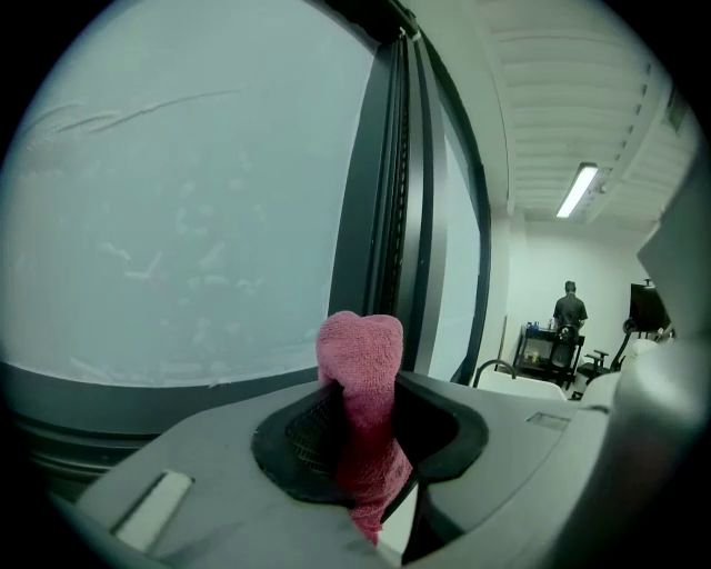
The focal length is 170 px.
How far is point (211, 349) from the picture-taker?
0.11 m

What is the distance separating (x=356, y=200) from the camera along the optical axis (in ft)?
0.58

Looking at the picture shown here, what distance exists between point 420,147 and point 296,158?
0.464ft

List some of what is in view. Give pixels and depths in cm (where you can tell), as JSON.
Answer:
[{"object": "pink cloth", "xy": [361, 366], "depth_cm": 8.7}, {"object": "person", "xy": [570, 307]}]

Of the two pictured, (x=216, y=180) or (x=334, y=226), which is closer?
(x=216, y=180)

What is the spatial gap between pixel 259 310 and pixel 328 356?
0.09 metres

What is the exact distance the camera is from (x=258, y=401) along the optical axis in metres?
0.06

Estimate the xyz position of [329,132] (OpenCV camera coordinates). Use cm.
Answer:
(-3.4, -18.8, 16.2)

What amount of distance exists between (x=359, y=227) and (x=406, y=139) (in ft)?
0.39

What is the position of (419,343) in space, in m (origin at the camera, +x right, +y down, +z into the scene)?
(0.067, 0.063, 0.170)

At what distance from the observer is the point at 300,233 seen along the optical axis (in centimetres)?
16.0

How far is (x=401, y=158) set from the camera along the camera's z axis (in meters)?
0.15

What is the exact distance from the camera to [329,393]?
0.08 meters

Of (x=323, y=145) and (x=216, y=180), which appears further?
(x=323, y=145)

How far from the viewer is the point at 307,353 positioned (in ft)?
0.58

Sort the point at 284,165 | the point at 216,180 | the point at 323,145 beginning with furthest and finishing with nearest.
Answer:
the point at 323,145, the point at 284,165, the point at 216,180

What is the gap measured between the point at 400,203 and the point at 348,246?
0.07 metres

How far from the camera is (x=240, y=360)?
0.13m
